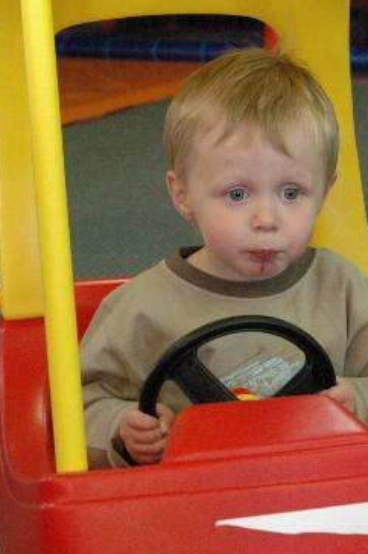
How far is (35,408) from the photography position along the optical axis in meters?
1.03

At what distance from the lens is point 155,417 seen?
0.95 m

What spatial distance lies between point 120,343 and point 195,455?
0.20 m

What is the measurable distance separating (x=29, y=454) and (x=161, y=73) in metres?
2.88

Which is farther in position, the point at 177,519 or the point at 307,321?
the point at 307,321

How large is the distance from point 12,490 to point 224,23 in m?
3.95

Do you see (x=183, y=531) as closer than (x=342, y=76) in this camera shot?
Yes

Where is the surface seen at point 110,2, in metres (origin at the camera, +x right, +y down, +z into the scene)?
(-0.06, -0.21, 1.07)

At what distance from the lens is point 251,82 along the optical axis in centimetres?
98

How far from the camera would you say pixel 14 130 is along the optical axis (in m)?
1.13

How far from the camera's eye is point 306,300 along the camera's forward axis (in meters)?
1.05

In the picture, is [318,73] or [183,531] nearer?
[183,531]

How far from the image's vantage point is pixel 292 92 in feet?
3.22

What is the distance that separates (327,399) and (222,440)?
0.08 metres

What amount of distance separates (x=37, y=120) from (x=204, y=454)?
234 millimetres

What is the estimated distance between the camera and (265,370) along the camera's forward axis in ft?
3.37

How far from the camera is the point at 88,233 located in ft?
7.89

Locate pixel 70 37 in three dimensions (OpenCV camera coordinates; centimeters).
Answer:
(-35, -75, 429)

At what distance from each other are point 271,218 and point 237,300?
0.31 ft

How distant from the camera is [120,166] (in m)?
2.89

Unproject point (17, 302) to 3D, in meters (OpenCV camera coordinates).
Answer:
(-0.14, 0.02, 1.15)
